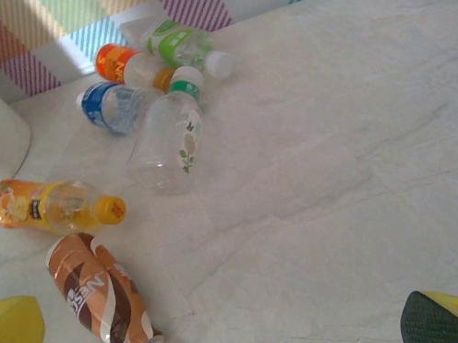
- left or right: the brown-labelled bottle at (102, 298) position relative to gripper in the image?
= left
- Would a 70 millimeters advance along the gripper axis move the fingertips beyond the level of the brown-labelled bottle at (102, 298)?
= Nope.
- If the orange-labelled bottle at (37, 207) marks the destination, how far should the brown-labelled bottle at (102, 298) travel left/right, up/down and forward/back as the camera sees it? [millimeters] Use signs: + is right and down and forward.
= (-104, -68, +98)
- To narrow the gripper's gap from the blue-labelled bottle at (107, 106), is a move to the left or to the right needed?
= left
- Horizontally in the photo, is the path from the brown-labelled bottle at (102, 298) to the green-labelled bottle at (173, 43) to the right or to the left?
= right
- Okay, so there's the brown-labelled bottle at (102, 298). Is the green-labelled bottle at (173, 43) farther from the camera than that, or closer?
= farther
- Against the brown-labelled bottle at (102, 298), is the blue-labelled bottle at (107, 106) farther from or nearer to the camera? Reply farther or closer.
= farther
